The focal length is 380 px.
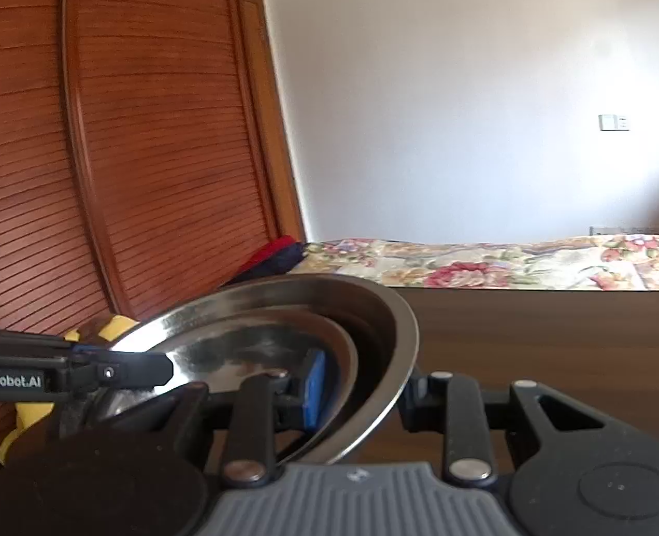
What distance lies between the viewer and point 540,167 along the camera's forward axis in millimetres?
1746

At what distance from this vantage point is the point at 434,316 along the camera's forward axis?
38.3cm

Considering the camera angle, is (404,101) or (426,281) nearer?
(426,281)

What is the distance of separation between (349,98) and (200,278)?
4.951 feet

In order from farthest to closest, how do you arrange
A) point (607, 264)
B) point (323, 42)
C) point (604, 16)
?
1. point (323, 42)
2. point (604, 16)
3. point (607, 264)

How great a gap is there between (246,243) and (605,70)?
190.6cm

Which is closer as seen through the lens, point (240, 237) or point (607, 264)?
point (607, 264)

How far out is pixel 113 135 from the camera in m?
0.880

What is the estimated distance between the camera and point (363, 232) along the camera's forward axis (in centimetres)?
240.5

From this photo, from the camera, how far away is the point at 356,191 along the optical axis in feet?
7.641

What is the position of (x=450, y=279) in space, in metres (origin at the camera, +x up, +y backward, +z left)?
(-0.035, -1.112, -0.362)

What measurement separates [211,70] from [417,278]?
3.274 ft

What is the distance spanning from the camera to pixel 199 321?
0.206m

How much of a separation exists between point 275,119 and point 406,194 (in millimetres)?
947

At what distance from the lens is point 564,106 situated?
5.127 ft

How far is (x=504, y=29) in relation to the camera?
156.3 cm

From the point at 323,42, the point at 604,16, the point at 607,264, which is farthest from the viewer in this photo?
the point at 323,42

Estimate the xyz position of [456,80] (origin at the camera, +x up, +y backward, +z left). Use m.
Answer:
(1.014, -1.801, -0.664)

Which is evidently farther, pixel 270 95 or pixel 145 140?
pixel 270 95

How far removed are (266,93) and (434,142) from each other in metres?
1.079

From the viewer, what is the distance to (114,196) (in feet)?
2.956

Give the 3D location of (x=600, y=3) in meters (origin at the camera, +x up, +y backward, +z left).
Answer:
(1.374, -1.226, -1.345)

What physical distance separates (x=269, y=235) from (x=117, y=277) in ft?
2.153
